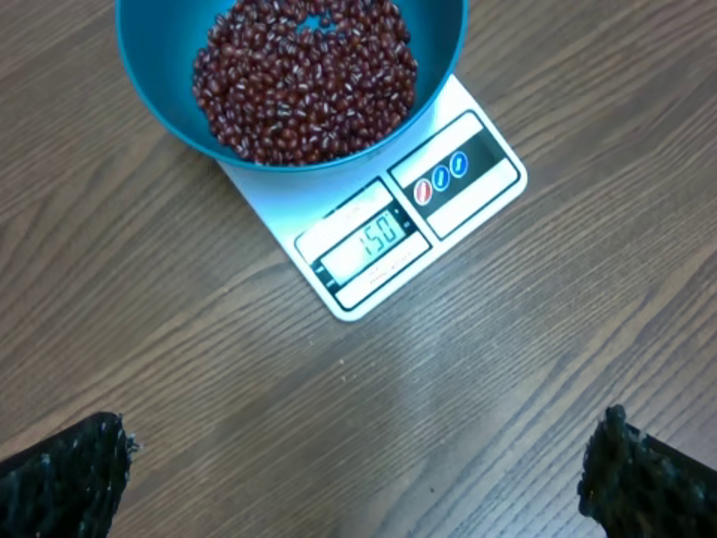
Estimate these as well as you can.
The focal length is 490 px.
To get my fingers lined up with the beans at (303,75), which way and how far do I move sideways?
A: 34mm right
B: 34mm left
B: 34mm left
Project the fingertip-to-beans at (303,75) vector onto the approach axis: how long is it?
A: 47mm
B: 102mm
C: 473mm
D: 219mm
D: 219mm
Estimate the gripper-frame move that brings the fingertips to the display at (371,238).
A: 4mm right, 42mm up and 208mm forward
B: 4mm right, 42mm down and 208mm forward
B: 4mm right, 42mm down and 208mm forward
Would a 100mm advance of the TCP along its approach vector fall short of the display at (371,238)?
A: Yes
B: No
A: Yes
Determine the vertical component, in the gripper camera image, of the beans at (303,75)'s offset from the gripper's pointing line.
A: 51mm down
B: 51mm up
B: 51mm up
